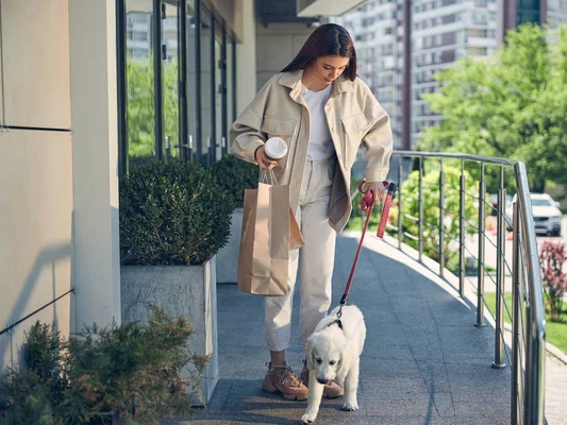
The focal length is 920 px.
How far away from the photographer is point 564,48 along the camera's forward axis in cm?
5052

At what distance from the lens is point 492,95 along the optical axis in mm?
53958

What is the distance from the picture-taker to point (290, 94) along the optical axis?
12.8ft

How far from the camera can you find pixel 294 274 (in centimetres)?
408

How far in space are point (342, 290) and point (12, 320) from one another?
14.2ft

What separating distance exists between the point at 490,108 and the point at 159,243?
170 feet

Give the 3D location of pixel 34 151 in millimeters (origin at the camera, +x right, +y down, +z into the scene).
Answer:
(-884, -217, 3275)

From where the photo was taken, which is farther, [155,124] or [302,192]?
[155,124]

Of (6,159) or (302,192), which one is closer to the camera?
(6,159)

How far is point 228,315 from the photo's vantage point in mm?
6156

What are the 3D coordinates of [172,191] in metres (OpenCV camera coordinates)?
(-0.47, -0.09, 3.93)

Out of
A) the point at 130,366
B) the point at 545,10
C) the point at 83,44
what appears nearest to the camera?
the point at 130,366

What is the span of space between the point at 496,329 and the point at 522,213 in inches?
59.9

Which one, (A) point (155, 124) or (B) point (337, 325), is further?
(A) point (155, 124)

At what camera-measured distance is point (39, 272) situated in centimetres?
334

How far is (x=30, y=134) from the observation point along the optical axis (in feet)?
10.6

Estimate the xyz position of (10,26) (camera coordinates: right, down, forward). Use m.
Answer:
(-0.91, -0.62, 3.07)

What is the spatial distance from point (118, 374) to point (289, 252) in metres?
1.20

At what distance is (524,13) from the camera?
7458cm

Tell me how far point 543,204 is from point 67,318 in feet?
121

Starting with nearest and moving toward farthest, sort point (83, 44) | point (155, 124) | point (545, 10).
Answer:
point (83, 44), point (155, 124), point (545, 10)

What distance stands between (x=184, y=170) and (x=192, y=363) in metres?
0.85

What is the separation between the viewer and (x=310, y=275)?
409 cm
